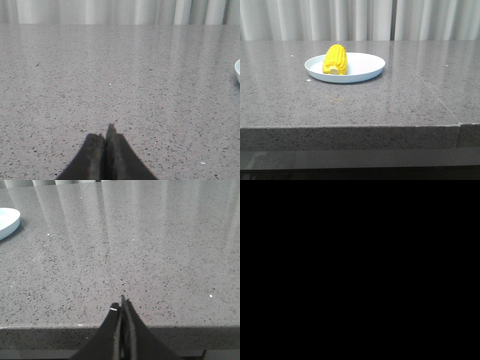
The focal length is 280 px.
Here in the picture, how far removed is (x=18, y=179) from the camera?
211 millimetres

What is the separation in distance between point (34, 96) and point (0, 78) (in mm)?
83

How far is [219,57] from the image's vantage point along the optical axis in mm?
497

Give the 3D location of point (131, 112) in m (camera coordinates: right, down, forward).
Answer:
(0.013, 0.026, 0.310)

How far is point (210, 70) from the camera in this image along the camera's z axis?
43.7 cm

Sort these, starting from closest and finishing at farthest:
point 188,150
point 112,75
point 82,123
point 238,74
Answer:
point 188,150, point 82,123, point 238,74, point 112,75

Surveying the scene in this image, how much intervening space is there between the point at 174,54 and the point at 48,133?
310 millimetres

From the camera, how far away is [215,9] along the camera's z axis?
754 millimetres

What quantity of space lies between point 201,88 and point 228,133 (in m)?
0.104

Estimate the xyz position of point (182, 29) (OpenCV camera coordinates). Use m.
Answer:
(0.152, -0.148, 0.693)

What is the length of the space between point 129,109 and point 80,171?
0.767 ft

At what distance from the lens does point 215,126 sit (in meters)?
0.291

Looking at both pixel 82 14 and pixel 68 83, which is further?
pixel 82 14

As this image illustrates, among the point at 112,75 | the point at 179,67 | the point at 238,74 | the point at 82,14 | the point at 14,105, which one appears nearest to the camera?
the point at 14,105

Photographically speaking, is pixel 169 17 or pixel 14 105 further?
pixel 169 17

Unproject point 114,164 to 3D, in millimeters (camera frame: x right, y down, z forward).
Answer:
(-2, 25, 94)

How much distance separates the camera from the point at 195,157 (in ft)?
0.806

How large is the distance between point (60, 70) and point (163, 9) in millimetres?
432

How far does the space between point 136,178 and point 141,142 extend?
0.182 metres

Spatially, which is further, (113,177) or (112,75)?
(112,75)

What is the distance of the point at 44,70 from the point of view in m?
0.422

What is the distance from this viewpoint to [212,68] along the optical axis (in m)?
0.448

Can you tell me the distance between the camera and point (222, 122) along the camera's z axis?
0.986 feet
